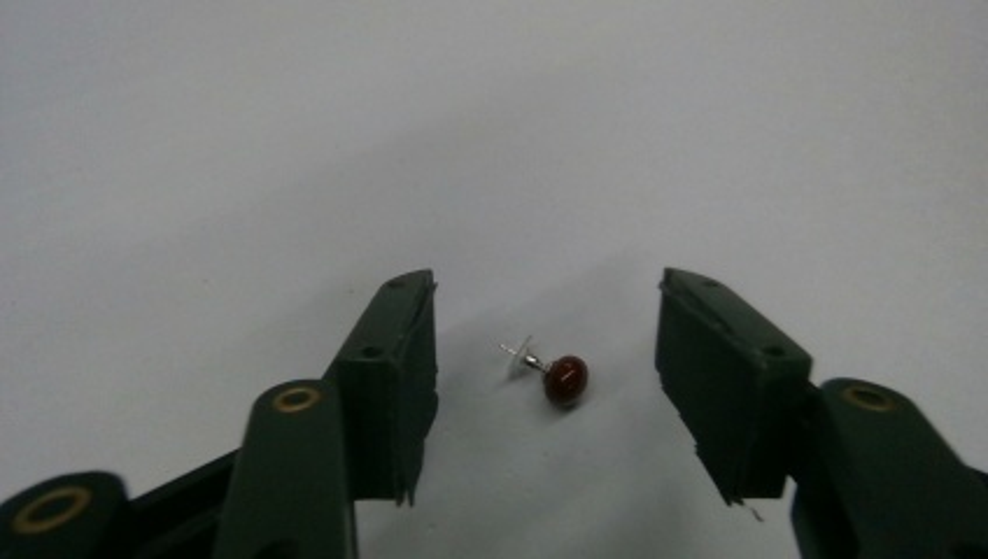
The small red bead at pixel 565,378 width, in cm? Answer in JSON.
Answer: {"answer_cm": 1.1}
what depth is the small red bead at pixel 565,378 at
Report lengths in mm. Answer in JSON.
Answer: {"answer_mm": 112}
